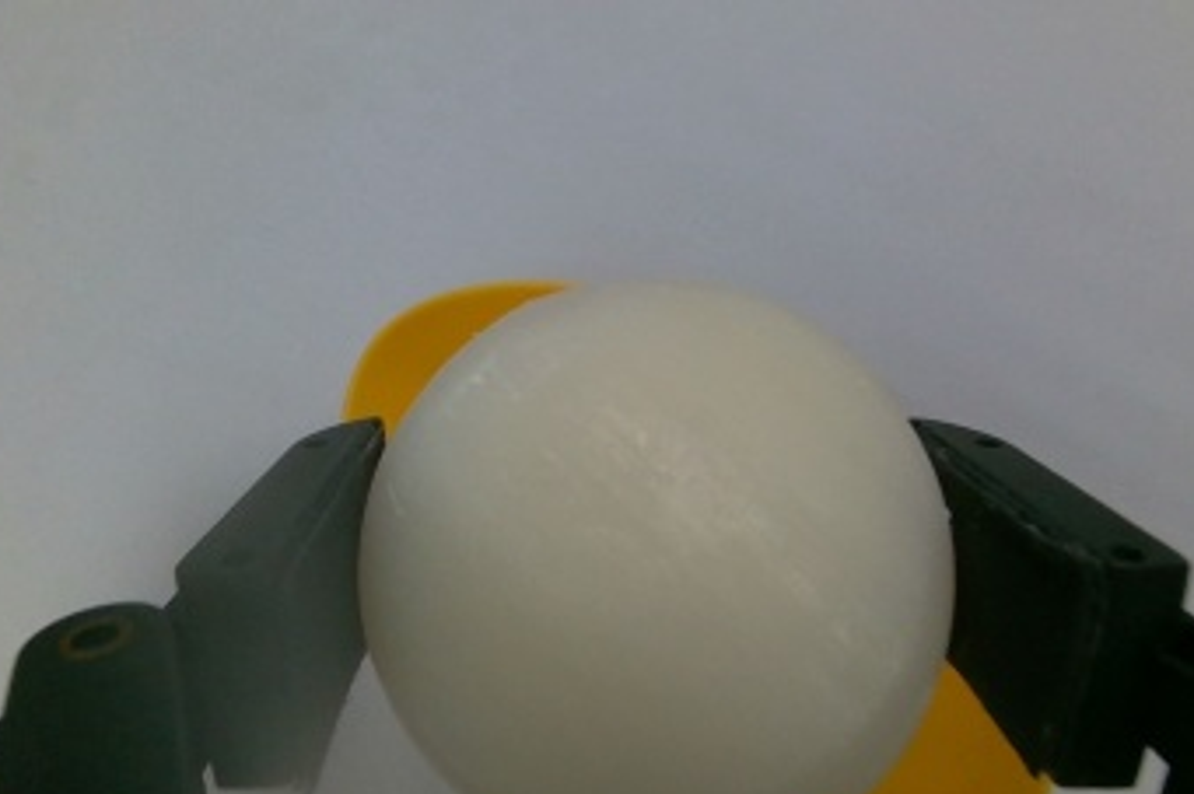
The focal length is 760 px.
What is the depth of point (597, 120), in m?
0.225
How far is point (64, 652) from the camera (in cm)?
6.0
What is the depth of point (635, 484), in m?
0.073
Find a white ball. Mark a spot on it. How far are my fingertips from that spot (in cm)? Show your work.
Where the fingertips would meet: at (636, 463), depth ≈ 11.2 cm
White ball: at (656, 561), depth ≈ 7.1 cm
Ahead = object depth − fingertip depth = 7.1 − 11.2 = -4.1 cm
Right of the fingertips ≈ -0.1 cm
Down from the fingertips ≈ 0.7 cm
Total distance = √(ahead² + right² + down²) = √((-4.1)² + (-0.1)² + 0.7²) = 4.2 cm
